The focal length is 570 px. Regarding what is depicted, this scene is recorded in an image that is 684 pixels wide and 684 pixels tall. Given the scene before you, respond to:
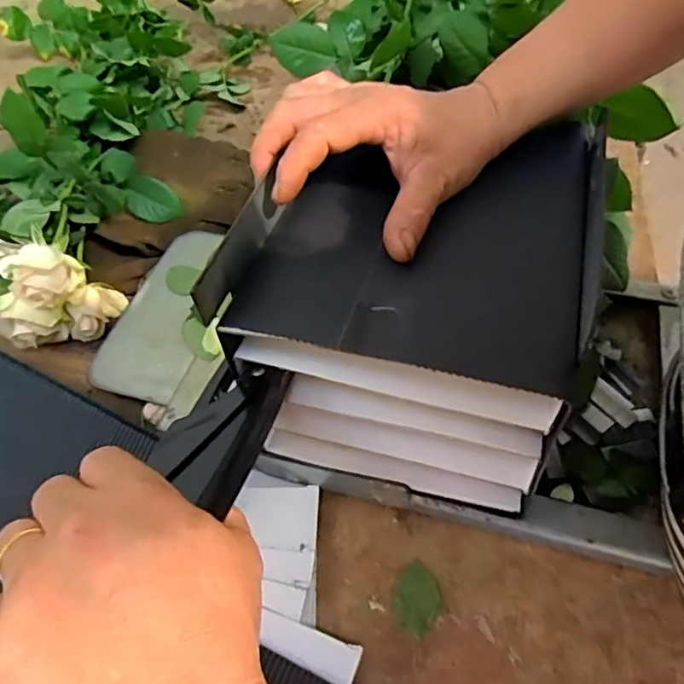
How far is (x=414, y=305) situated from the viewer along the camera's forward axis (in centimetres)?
27.2

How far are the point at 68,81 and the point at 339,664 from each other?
56.7cm

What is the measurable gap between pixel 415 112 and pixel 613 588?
286mm

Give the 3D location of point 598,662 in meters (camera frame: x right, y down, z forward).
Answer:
(0.137, 0.171, 0.306)

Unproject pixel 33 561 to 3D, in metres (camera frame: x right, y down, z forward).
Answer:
(-0.100, 0.071, 0.186)

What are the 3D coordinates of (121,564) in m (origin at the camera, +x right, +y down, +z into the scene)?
(-0.071, 0.071, 0.184)

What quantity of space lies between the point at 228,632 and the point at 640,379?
34.4 cm

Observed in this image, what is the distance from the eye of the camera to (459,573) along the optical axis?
13.52 inches

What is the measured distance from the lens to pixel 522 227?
12.11 inches

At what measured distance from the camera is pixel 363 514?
1.214 ft

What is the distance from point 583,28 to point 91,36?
68.2 cm

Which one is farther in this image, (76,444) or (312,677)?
(76,444)

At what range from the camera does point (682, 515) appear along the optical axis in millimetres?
278

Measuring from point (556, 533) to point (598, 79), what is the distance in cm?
25.3

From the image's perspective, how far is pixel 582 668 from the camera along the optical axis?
305mm

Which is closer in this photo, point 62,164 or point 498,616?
point 498,616

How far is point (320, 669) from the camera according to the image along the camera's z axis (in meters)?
0.294

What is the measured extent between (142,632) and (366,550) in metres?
0.200

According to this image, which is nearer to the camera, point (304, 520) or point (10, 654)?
point (10, 654)

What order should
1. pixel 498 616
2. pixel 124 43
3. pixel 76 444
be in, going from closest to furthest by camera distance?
pixel 498 616 < pixel 76 444 < pixel 124 43

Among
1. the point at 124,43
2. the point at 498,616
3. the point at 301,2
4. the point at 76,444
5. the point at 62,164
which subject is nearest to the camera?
the point at 498,616

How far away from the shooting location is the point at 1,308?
44.4 cm

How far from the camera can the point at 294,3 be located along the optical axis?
2.872ft
